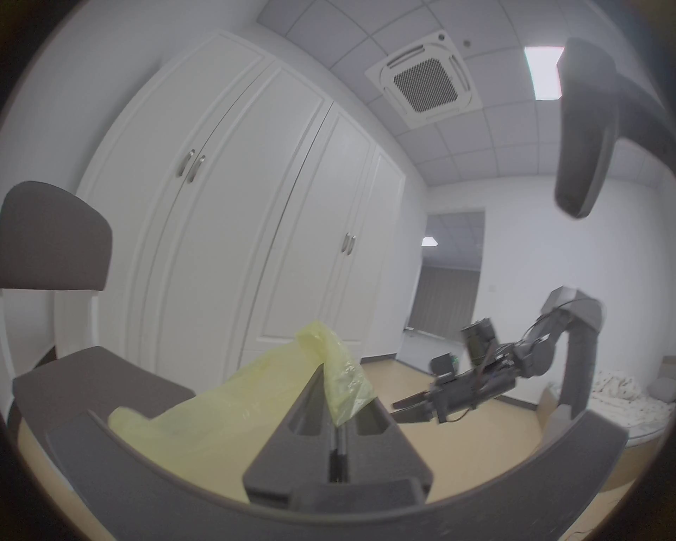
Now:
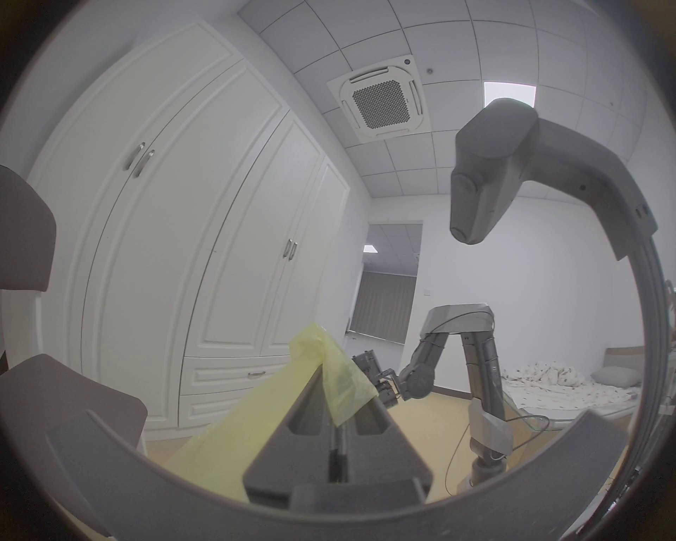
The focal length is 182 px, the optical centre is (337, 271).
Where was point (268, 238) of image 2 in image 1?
[325, 233]
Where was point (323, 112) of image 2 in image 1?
[366, 103]
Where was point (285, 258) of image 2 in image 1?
[344, 253]
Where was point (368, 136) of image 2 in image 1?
[418, 121]
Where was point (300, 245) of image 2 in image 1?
[357, 239]
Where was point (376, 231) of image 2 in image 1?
[435, 222]
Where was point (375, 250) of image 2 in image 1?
[435, 243]
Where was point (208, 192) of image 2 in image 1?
[263, 191]
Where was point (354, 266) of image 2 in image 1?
[413, 260]
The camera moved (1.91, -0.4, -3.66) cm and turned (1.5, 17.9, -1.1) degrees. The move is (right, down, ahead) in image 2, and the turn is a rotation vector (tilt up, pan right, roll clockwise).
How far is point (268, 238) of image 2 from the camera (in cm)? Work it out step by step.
In image 1: (325, 233)
Lens distortion: small
Without the rotation = (325, 233) rotated by (-1.5, -17.9, 1.1) degrees = (266, 235)
Disparity in y = 235 - 238 = -3 px, too small to triangulate
Depth ≈ 86.5 cm
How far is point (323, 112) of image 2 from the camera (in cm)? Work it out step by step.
In image 1: (366, 103)
Lens distortion: too large to triangulate
Depth ≈ 177.3 cm
